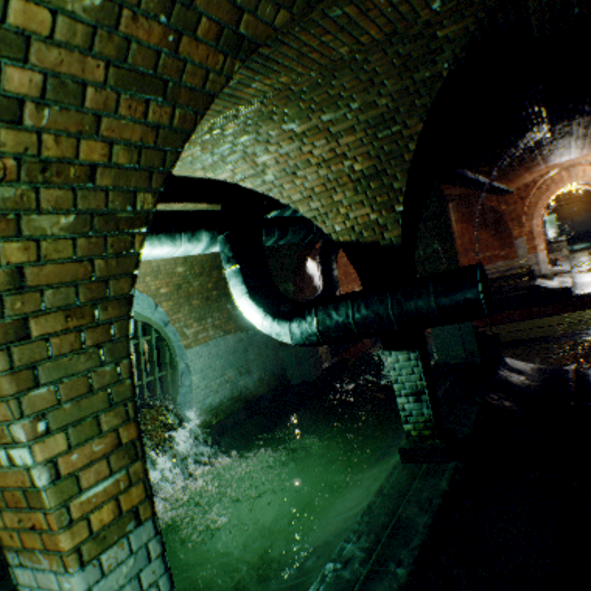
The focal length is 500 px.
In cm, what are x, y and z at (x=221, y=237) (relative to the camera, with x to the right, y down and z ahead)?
(-102, -78, 687)

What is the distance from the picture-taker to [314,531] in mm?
5861

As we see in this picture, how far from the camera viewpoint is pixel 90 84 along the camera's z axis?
1.82 m

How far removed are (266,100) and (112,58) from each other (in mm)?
3052

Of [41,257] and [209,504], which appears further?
[209,504]

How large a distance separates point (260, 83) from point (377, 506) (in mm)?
4492

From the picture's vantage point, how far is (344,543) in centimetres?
488

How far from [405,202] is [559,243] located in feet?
118

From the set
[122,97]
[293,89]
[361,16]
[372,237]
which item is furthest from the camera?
[372,237]

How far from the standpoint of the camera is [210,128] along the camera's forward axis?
5.06m

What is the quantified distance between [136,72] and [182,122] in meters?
0.35

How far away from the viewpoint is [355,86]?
468 centimetres

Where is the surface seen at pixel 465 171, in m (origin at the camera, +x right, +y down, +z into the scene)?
(3.88, -2.79, 11.72)

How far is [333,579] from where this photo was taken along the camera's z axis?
4330mm

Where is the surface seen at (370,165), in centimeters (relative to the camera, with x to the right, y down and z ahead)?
(81, -140, 556)

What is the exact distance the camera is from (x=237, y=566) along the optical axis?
19.0 ft

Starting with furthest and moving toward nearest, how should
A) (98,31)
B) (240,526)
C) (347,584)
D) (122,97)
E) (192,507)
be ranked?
1. (192,507)
2. (240,526)
3. (347,584)
4. (122,97)
5. (98,31)

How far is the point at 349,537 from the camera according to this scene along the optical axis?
497cm

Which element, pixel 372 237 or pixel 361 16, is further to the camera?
pixel 372 237

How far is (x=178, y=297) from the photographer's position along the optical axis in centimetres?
973

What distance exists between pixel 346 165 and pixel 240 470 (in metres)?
5.68

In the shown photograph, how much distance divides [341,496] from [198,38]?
5962mm

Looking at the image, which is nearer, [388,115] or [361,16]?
[361,16]
